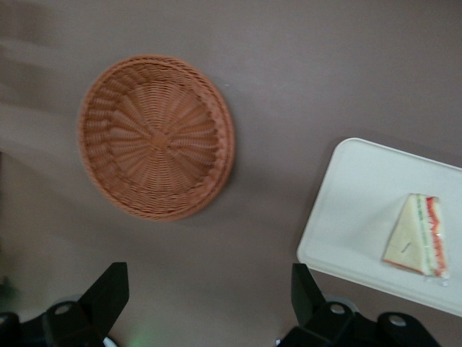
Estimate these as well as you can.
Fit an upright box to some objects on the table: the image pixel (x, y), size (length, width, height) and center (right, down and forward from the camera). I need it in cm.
1. round wicker basket: [156, 137], [28.1, 28.1, 5.8], [-13.3, -6.0, 52.0] cm

